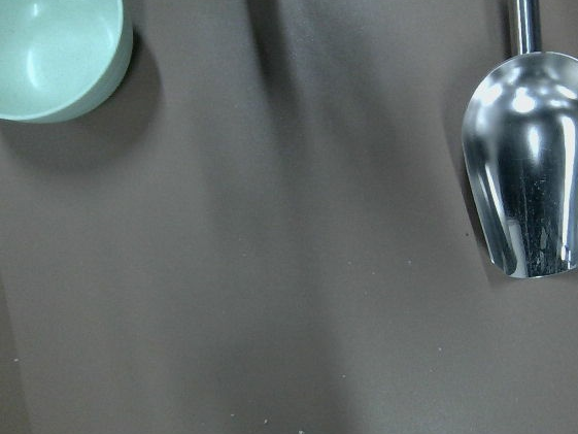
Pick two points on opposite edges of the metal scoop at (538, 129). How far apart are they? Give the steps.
Physical size ≈ 16.6 cm
Edge pixels: (538, 21), (538, 275)
Size in the image = 275 − 21 = 254 px
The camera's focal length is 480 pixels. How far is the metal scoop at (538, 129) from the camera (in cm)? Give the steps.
Depth = focal length × physical size ÷ size in the image = 480 × 16.6 ÷ 254 = 31.4 cm
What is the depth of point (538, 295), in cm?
33.2
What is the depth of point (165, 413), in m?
0.346
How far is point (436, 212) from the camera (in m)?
0.343
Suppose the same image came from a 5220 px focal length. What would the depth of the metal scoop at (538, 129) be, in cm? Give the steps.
Depth = focal length × physical size ÷ size in the image = 5220 × 16.6 ÷ 254 = 341.1 cm
